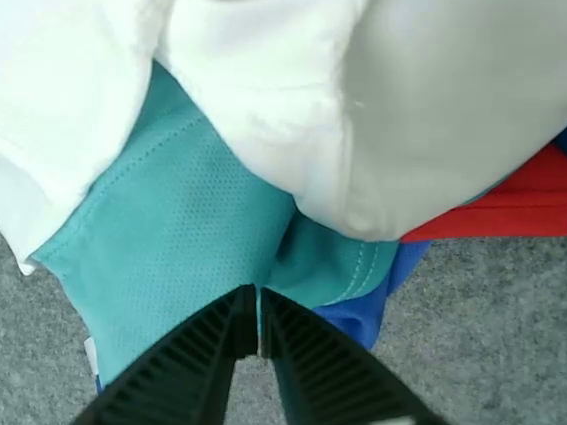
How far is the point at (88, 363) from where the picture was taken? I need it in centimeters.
Approximately 25.5 centimeters.

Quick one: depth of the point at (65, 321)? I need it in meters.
Approximately 0.254 meters.

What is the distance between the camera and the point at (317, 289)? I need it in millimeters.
Approximately 141 millimeters.

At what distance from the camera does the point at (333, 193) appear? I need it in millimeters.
Approximately 106 millimeters.

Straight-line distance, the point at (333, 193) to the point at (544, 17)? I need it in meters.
Approximately 0.073 meters.

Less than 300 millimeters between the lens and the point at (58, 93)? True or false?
True.

